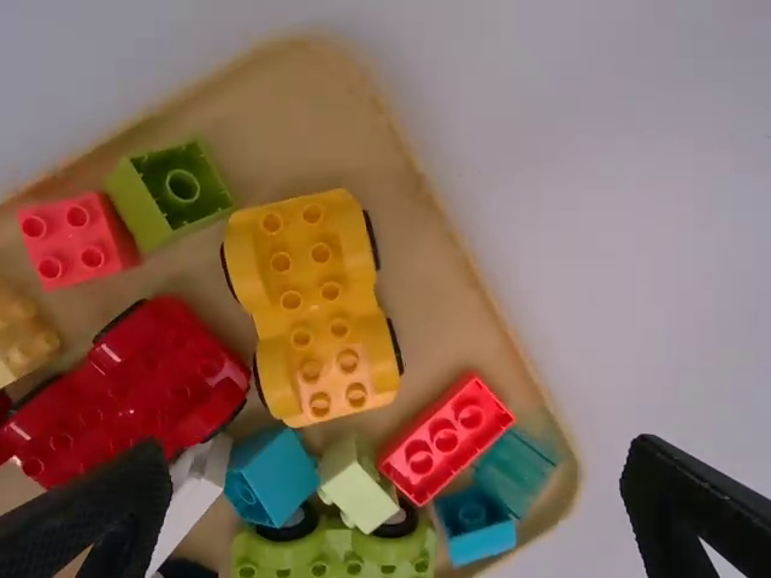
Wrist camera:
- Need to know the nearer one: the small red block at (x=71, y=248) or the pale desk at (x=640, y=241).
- The small red block is in front.
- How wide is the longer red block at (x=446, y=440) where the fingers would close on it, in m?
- About 0.034 m, judging by the image.
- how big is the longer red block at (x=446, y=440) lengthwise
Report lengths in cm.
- Approximately 6.4 cm.
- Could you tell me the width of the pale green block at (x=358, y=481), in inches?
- It measures about 1.0 in.
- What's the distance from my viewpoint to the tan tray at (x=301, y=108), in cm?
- Somewhere near 20.2 cm.
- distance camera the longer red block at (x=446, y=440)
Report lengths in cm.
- It's roughly 22.8 cm from the lens.
